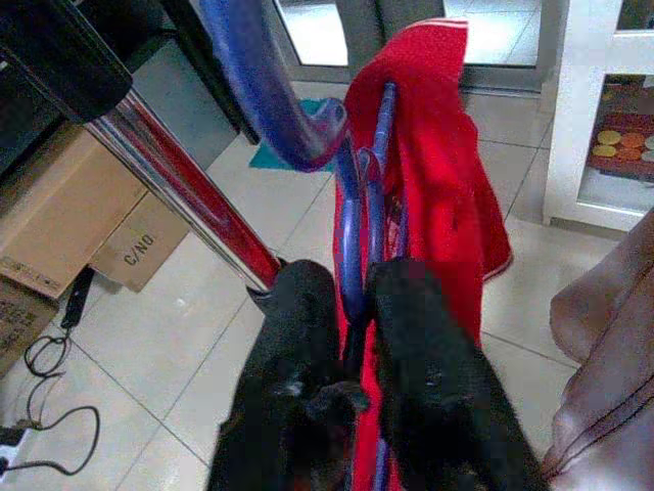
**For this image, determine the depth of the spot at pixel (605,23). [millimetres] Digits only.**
560

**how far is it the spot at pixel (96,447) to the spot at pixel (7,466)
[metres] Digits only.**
0.282

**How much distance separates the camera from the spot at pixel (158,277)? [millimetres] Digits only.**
1297

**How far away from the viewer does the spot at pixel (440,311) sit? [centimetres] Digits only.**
7.1

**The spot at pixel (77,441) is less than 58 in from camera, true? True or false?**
true

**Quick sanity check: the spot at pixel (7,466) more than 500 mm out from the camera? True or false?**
true

